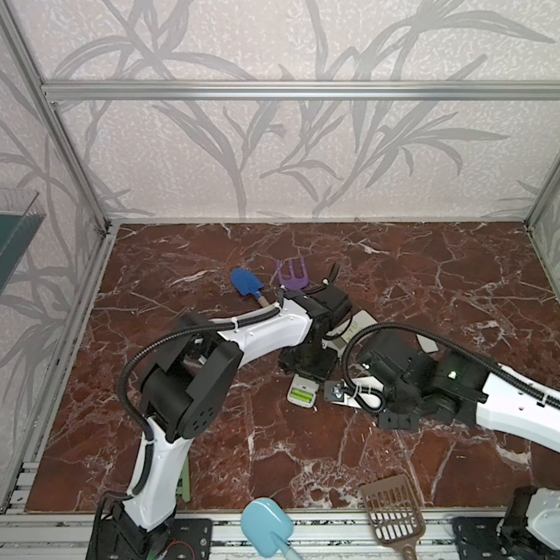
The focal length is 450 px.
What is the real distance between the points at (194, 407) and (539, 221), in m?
1.112
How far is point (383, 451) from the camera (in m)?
0.861
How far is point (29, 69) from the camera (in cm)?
91.3
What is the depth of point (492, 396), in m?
0.507
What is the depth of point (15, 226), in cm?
72.5
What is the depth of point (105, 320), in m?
1.051
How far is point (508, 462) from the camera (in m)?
0.849
